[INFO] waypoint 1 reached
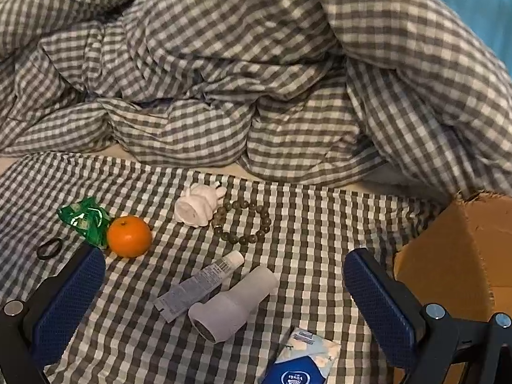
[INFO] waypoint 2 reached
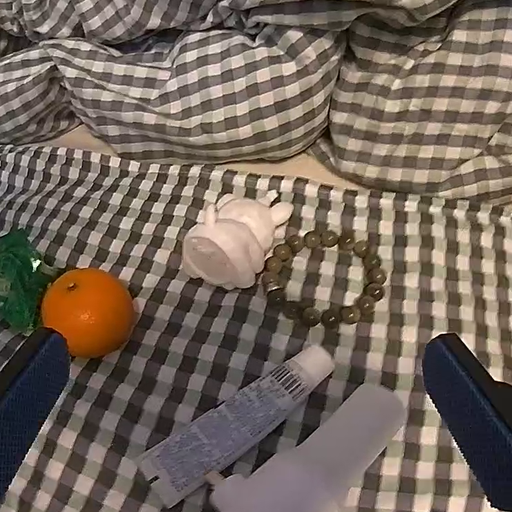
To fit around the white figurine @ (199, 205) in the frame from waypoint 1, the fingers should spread 1.9 inches.
